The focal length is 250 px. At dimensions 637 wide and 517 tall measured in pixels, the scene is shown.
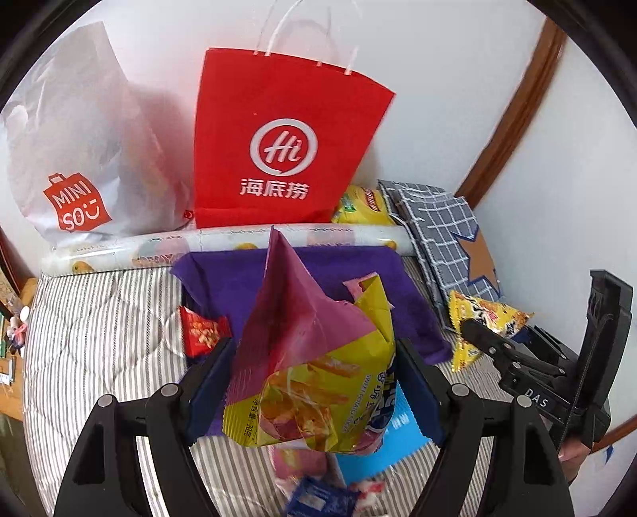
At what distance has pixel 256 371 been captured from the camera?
0.099m

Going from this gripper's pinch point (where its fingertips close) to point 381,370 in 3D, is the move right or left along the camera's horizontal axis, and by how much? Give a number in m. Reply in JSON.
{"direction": "right", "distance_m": 0.027}

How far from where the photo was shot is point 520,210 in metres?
0.465

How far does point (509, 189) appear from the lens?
1.586ft

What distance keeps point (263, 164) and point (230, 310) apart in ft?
0.627

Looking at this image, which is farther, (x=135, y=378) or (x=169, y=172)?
(x=169, y=172)

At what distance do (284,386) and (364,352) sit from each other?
1.31 inches

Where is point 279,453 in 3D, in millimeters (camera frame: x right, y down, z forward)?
(-27, 138, 152)

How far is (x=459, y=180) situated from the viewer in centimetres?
58.5

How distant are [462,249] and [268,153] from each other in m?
0.454

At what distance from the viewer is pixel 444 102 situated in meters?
0.365

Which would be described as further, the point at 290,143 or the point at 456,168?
the point at 456,168

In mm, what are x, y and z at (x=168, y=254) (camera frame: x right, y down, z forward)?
(-187, -28, 272)

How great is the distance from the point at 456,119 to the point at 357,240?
39.8cm

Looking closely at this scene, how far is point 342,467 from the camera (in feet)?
0.544

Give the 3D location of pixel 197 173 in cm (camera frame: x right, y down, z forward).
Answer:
(-15.1, -13.2, 26.9)

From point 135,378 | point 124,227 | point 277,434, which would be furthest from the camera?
point 124,227

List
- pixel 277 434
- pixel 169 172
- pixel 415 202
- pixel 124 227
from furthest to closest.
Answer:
pixel 415 202 → pixel 169 172 → pixel 124 227 → pixel 277 434

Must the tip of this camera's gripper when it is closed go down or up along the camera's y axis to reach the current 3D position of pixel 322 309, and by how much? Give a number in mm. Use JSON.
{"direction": "up", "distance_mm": 23}

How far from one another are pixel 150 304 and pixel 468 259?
60.1 centimetres

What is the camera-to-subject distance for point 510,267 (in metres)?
0.515

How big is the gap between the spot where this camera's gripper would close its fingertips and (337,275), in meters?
0.249

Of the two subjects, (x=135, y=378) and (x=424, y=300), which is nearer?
(x=135, y=378)

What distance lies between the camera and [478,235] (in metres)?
0.501

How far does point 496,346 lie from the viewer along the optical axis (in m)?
0.143

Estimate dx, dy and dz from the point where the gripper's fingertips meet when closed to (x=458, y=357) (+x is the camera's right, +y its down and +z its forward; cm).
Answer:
(12.4, 3.5, 4.5)

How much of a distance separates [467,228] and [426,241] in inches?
8.39
